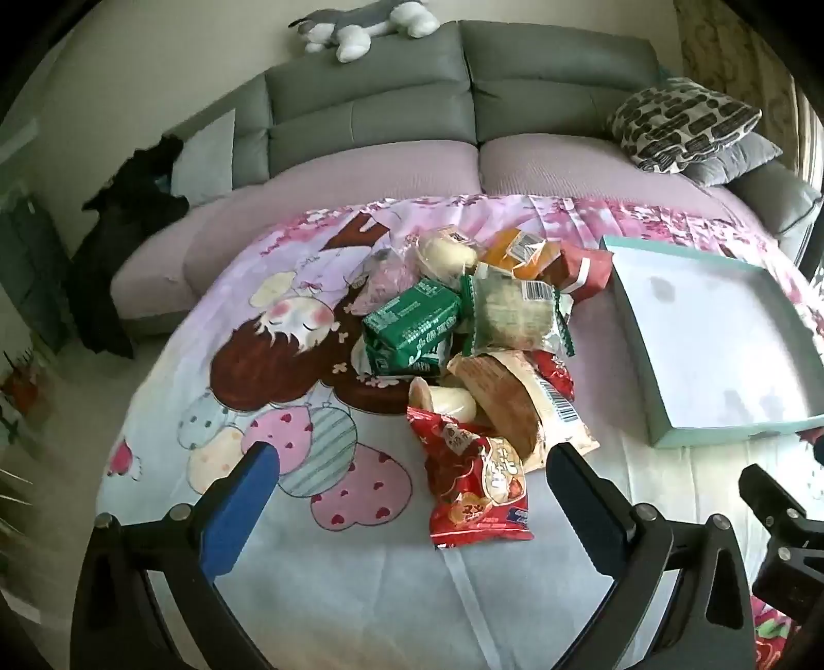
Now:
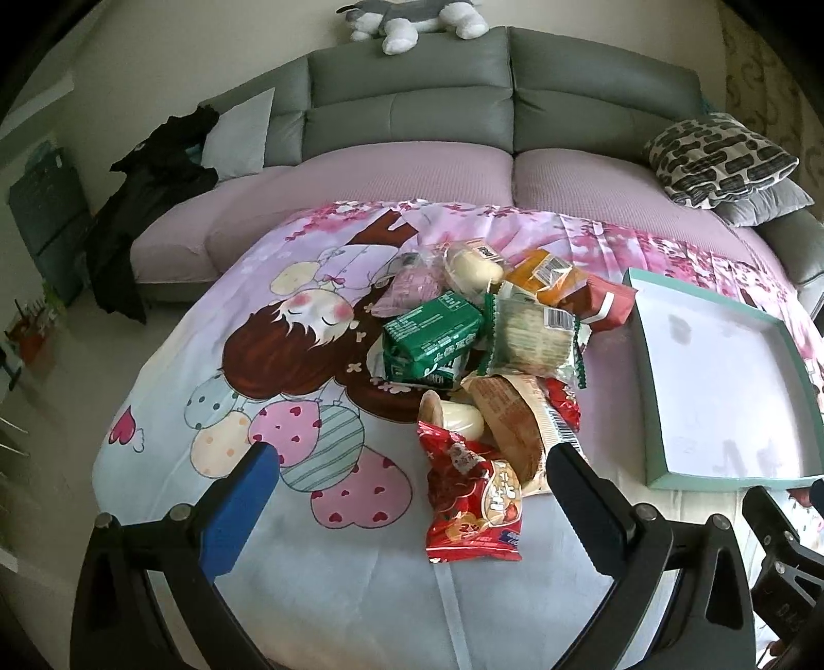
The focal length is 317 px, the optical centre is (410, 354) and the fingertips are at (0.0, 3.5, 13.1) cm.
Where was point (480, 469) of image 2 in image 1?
[476, 446]
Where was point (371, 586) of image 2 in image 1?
[382, 585]
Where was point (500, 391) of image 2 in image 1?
[487, 369]
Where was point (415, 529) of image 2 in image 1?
[420, 520]
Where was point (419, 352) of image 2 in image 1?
[401, 340]
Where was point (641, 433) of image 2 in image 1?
[638, 393]
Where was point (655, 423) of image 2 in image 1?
[651, 382]
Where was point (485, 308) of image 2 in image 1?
[462, 291]
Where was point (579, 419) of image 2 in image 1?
[573, 387]
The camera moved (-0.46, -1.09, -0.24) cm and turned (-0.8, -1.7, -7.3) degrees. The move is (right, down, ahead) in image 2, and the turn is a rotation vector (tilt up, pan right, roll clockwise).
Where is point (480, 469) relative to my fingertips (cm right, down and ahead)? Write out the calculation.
Match in image 1: (476, 446)
Lens distortion: too large to triangulate
Estimated depth ≈ 14.7 cm
Right of the camera ≈ 3.5 cm
Down from the camera ≈ 5.7 cm
Offset = (right, down, depth) - fingertips = (3.5, 5.7, 14.7) - (0.0, 3.5, 13.1) = (3.5, 2.2, 1.6) cm
If I closed now, would that point be between the fingertips? no
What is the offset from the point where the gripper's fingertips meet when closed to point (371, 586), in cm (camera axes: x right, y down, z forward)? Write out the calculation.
Match in image 1: (382, 585)
Lens distortion: too large to triangulate
Estimated depth ≈ 15.1 cm
Right of the camera ≈ -2.4 cm
Down from the camera ≈ 13.8 cm
Offset = (right, down, depth) - fingertips = (-2.4, 13.8, 15.1) - (0.0, 3.5, 13.1) = (-2.4, 10.3, 2.0) cm
If I closed now, would that point be between the fingertips? no
